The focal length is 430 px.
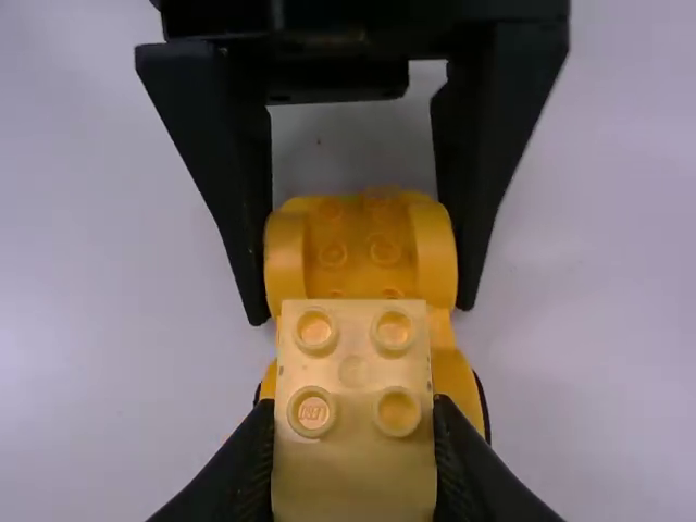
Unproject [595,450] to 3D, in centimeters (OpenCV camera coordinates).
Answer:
(7.4, 5.5, 12.6)

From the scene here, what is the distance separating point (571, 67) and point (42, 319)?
0.236 m

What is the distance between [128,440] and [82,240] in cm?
7.9

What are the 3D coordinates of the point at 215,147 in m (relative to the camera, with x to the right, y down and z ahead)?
(-0.033, -0.029, 0.104)

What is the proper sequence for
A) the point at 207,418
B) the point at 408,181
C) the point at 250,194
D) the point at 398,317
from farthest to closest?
the point at 408,181, the point at 207,418, the point at 250,194, the point at 398,317

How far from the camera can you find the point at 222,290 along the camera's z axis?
0.499ft

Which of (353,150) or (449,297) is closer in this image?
(449,297)

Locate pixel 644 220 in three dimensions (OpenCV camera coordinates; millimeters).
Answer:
(109, -17, 156)

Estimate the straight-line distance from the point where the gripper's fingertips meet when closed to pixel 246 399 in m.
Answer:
0.054

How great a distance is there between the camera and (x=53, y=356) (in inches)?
5.71

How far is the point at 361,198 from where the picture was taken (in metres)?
0.133

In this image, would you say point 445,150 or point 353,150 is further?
point 353,150

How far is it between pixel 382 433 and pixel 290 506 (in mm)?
22

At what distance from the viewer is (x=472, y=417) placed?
0.323ft

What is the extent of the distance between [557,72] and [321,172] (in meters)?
0.094

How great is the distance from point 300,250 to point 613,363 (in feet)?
0.349

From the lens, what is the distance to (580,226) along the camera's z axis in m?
0.156

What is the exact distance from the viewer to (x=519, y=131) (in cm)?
10.6

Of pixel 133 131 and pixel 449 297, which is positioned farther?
pixel 133 131

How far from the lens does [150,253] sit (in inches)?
6.26

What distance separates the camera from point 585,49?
191 millimetres

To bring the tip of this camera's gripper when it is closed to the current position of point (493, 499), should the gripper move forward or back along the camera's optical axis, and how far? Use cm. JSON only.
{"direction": "back", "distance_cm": 4.0}

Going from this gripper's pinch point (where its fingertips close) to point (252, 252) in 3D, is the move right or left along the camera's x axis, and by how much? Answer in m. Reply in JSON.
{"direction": "left", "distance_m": 0.028}

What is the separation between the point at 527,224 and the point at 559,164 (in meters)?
0.031

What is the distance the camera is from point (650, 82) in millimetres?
182

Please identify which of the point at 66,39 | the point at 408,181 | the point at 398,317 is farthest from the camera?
the point at 66,39

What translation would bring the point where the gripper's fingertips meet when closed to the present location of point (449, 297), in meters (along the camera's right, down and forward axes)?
(0.028, -0.026, 0.026)
